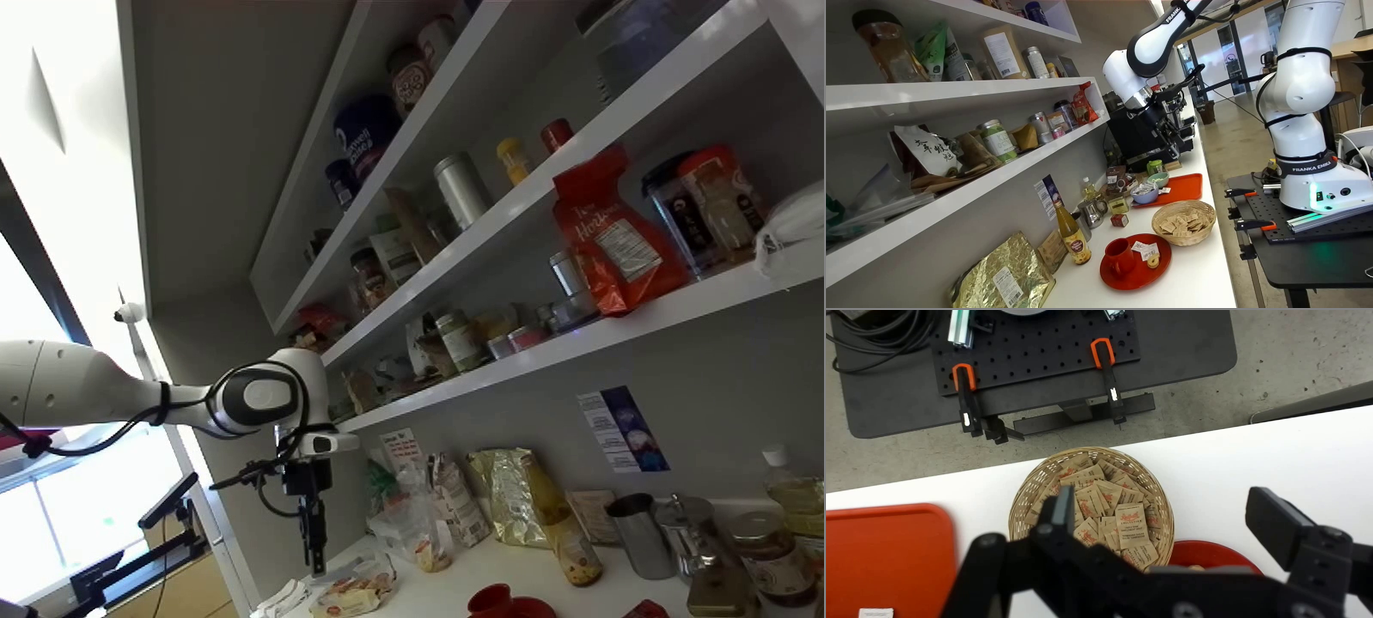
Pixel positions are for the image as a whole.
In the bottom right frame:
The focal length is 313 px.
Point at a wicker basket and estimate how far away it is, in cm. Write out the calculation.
Location: (1166, 511)
Edge pixels: (1021, 484), (1173, 520)
Size in pixels = √((1173 - 1021)² + (520 - 484)²) = 156 px
True size ≈ 21.8 cm
Distance = focal length × true size / size in pixels = 313 × 21.8 / 156 = 43.7 cm
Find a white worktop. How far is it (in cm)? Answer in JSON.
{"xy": [1210, 477], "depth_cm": 48.7}
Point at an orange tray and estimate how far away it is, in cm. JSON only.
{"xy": [890, 549], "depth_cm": 50.4}
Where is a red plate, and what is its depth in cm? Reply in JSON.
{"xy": [1214, 554], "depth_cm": 48.3}
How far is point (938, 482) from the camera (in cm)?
50.5
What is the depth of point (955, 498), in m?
0.504
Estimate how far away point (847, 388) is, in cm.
48.1
